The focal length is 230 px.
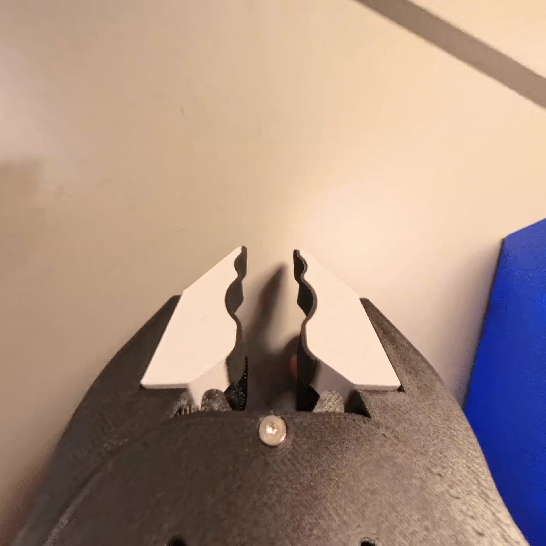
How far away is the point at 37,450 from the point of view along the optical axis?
4.80 inches

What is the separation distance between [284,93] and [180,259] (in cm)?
17.1

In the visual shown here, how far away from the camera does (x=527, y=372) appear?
0.130 metres

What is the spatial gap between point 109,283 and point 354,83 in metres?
0.266

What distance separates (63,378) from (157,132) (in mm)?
177

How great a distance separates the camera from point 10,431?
12.2cm

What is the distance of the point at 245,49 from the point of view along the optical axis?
206 millimetres

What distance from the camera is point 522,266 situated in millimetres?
163

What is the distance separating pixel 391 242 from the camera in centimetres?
18.0

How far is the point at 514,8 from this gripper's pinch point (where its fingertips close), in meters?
0.429

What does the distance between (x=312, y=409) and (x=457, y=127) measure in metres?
0.278

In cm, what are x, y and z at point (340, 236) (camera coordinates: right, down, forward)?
(5.2, -2.8, 17.6)

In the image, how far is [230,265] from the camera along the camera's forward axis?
0.115 meters

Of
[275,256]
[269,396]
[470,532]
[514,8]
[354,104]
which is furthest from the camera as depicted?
[514,8]

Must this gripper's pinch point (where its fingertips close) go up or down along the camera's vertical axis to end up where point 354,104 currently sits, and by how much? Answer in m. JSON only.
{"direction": "up", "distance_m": 0.139}

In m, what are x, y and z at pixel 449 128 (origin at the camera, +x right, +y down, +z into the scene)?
(0.165, -0.135, 0.215)

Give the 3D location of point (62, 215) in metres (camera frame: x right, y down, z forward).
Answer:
(-0.140, -0.038, 0.152)

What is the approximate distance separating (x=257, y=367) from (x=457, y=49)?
0.372m

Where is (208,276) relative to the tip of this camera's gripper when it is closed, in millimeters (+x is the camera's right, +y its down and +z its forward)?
(-29, 15, -46)

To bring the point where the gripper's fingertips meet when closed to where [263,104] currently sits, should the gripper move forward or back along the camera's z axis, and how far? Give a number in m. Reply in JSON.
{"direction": "forward", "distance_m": 0.041}

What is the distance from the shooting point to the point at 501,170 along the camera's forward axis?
0.693 feet

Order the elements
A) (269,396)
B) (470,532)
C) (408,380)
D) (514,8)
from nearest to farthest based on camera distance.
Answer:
(470,532)
(408,380)
(269,396)
(514,8)

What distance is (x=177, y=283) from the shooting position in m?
0.152

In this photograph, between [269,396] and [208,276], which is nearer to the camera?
[208,276]

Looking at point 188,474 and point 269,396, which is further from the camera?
point 269,396

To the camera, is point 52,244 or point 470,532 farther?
point 52,244

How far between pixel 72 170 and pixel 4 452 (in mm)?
171
